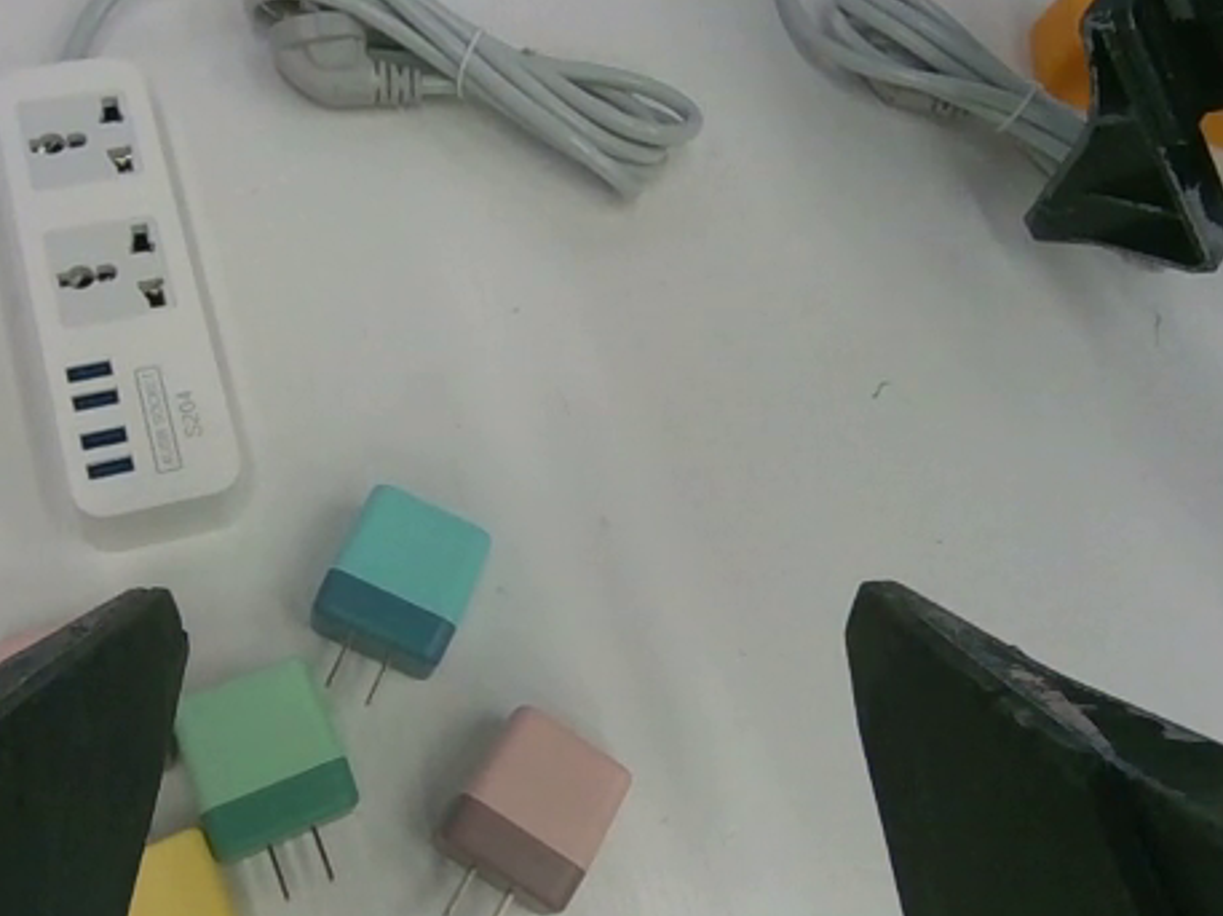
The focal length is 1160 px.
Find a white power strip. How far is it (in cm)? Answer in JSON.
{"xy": [129, 349], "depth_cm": 34.3}
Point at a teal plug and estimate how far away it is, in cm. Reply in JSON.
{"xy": [413, 558], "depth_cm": 34.2}
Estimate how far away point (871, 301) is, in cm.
44.6
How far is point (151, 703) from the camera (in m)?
0.136
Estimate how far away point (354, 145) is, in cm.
42.3
